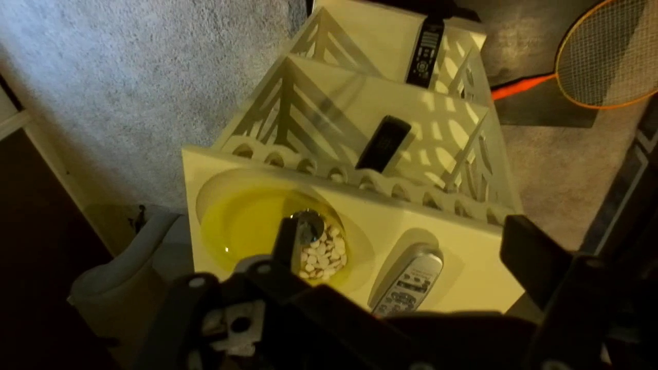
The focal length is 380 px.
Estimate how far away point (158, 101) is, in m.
1.800
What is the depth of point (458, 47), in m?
0.923
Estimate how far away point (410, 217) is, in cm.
40.5
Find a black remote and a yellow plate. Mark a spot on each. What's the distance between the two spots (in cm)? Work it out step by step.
Black remote: pixel (394, 129), depth ~ 70.7 cm
Yellow plate: pixel (240, 220), depth ~ 44.4 cm
Offset across the image ~ 26.8 cm
Depth offset = 70.7 - 44.4 = 26.3 cm
Total distance = sqrt(offset across the image**2 + depth offset**2) = sqrt(26.8**2 + 26.3**2) = 37.5 cm
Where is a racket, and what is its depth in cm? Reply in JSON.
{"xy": [606, 59], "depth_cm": 96.4}
